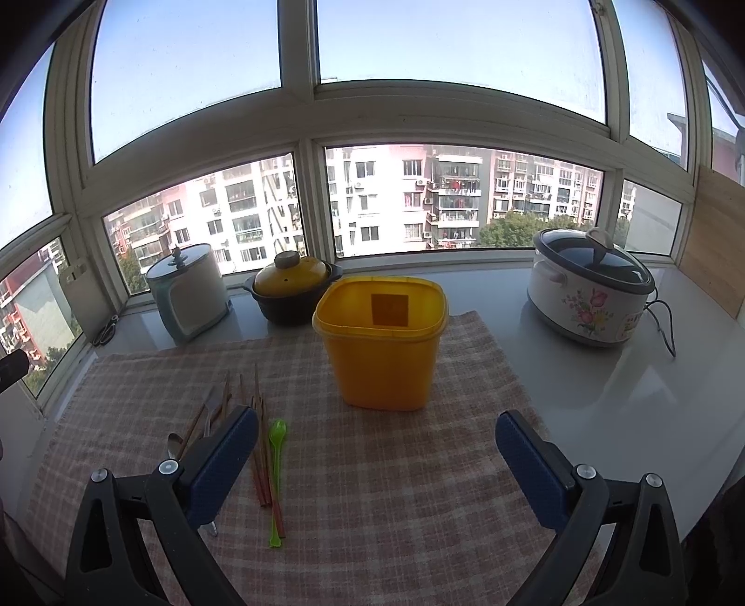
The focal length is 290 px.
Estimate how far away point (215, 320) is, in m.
0.547
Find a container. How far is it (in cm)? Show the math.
Location: (407, 308)
Endpoints: (376, 409), (382, 276)
Size in pixels = √((382 − 376)² + (409 − 276)²) = 133 px
True size ≈ 17.0 cm
Depth = focal length × true size / size in pixels = 290 × 17.0 / 133 = 37.1 cm
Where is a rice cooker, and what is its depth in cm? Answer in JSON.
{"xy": [588, 287], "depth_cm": 36.2}
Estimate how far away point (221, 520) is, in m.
0.235
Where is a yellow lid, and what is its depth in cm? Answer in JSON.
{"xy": [291, 274], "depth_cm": 49.6}
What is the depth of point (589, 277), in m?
0.352
